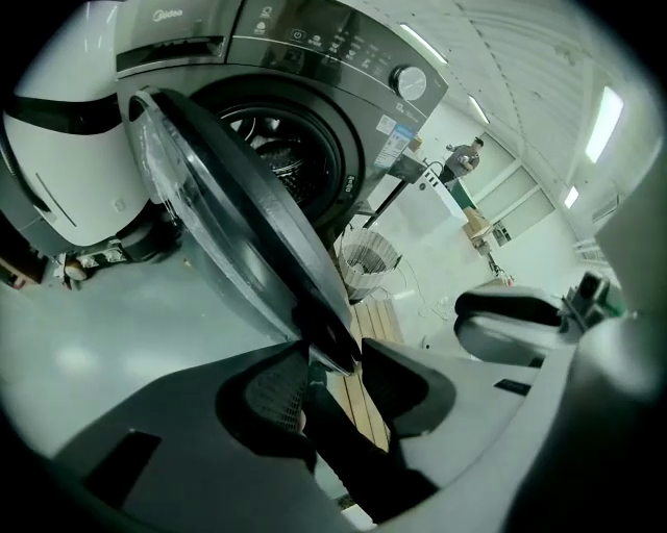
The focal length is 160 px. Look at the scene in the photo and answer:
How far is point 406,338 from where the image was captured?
4.164ft

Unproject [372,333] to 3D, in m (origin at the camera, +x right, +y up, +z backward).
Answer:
(0.243, -0.463, -0.965)

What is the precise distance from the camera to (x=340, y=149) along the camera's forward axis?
0.299m

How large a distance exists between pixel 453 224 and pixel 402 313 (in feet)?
5.062

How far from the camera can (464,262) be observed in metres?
2.542

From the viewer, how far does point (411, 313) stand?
1425mm

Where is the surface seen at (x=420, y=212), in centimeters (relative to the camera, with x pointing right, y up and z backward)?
(119.7, 70.4, -201.3)

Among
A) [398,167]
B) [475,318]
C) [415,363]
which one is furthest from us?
[398,167]

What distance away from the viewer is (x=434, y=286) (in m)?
1.784

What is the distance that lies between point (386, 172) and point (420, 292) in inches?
62.96

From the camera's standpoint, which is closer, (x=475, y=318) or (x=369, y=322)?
(x=475, y=318)

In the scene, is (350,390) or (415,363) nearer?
(415,363)

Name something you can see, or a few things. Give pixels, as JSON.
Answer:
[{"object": "door", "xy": [230, 198]}]

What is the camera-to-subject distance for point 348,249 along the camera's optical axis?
3.647 ft

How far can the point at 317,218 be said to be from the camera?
0.504 meters

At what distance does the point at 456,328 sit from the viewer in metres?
0.093

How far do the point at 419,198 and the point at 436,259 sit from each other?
36.43 inches

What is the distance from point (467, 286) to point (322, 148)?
119.96 inches
